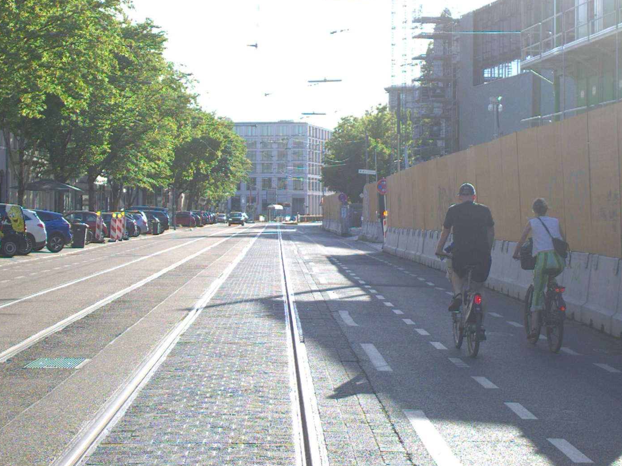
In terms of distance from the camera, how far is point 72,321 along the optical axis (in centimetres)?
2029

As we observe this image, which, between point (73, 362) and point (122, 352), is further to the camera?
point (122, 352)

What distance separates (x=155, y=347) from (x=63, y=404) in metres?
4.93

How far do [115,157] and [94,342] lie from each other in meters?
58.0

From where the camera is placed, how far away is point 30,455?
30.6ft

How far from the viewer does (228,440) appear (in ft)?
32.6

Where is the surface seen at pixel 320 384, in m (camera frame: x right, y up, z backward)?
(0.09, -1.32, -13.47)

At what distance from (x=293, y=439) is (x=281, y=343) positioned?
6984mm

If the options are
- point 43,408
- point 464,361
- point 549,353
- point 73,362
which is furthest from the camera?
point 549,353

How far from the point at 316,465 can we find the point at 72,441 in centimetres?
171

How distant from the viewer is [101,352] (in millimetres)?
16146

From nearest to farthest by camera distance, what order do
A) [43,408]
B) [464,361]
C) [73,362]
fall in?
[43,408], [73,362], [464,361]

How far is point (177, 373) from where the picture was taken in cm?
1441

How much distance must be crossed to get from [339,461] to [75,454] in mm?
1638

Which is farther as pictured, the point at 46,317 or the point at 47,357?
the point at 46,317

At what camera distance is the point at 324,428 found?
34.6ft

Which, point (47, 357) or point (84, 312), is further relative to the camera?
point (84, 312)

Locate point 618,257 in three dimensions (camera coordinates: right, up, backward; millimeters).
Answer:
(4179, -336, -20965)

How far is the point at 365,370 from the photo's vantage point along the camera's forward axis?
48.7ft

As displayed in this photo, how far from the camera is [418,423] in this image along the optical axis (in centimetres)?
1106

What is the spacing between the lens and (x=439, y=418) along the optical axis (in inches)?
447

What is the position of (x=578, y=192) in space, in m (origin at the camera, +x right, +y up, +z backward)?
(4.14, 0.63, -23.84)

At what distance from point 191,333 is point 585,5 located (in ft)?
91.9
